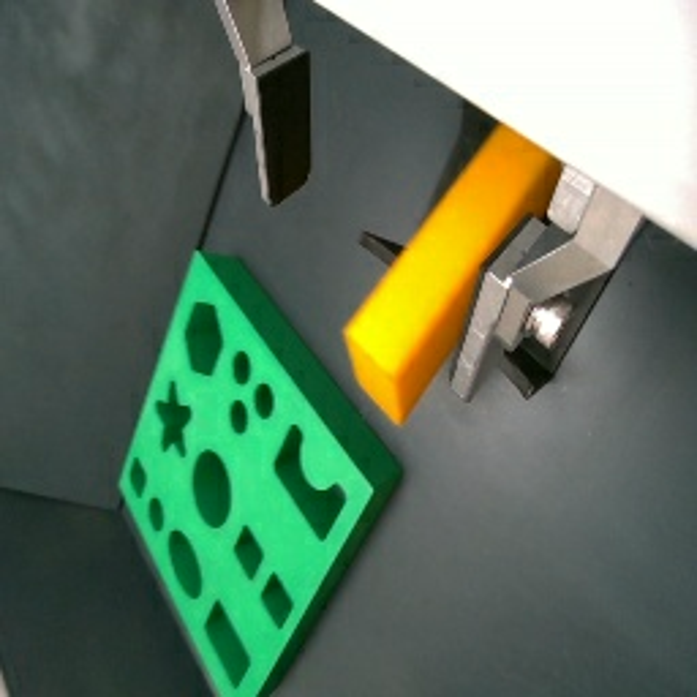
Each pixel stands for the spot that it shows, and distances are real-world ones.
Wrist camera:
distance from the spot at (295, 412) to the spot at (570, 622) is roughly 214 mm
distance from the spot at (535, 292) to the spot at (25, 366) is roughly 534 mm
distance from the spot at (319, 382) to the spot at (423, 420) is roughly 87 mm
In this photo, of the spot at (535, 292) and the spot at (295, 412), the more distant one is the spot at (295, 412).
